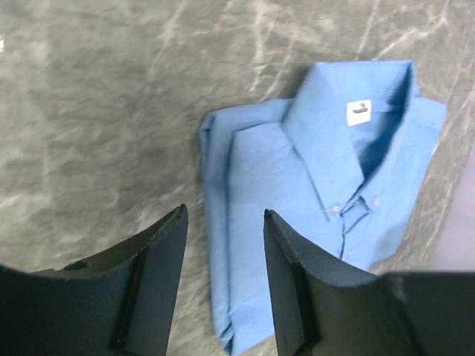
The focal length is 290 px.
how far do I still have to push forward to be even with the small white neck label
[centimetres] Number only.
11.9
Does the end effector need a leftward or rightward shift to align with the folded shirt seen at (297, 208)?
right
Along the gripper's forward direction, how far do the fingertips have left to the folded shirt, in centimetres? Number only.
4.3
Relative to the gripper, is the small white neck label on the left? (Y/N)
N.
